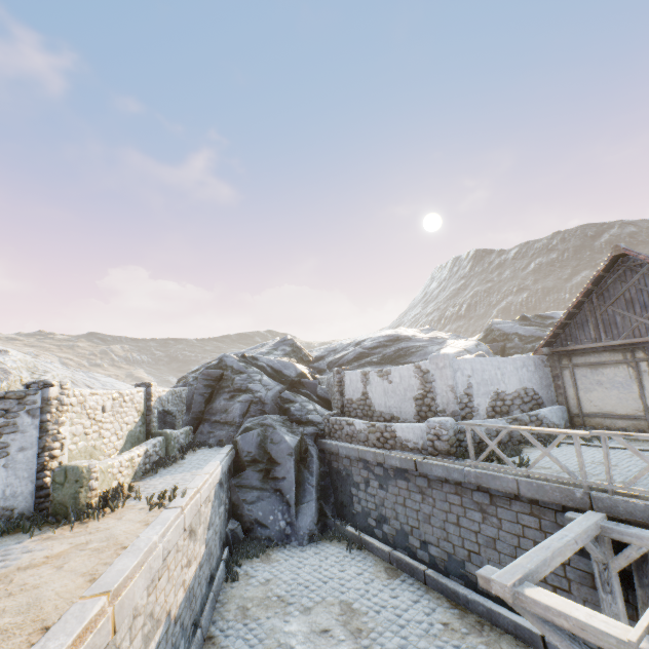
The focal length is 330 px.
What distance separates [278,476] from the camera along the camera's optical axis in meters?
13.7

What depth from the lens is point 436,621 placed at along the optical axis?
7885mm

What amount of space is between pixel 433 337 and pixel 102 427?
81.4 ft

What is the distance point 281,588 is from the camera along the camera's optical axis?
9669mm

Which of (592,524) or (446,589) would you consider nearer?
(592,524)

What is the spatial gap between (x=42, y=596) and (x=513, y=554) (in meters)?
9.05

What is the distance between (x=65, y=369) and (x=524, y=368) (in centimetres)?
2623

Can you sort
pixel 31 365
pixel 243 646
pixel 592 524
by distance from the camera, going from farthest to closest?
pixel 31 365
pixel 243 646
pixel 592 524

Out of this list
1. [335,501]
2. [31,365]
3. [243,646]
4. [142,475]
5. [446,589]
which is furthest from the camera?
[31,365]

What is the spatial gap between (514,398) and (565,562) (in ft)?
19.3

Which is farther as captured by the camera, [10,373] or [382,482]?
[10,373]

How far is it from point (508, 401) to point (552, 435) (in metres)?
1.66

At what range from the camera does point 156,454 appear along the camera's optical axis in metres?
12.4

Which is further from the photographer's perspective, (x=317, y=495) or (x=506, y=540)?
(x=317, y=495)

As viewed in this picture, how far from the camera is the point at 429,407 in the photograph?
37.5ft

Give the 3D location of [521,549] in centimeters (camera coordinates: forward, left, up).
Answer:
(756, -453, -522)

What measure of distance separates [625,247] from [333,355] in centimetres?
2038

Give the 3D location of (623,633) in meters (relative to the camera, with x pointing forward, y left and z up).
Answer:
(3.48, -3.17, -3.28)

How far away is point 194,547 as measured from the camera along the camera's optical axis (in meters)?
8.05

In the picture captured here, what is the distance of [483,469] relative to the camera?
8.55 meters

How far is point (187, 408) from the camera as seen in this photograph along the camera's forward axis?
19.2 meters

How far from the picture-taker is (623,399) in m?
10.8

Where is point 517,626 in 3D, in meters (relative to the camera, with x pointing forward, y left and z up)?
(7.16, -4.21, -6.64)
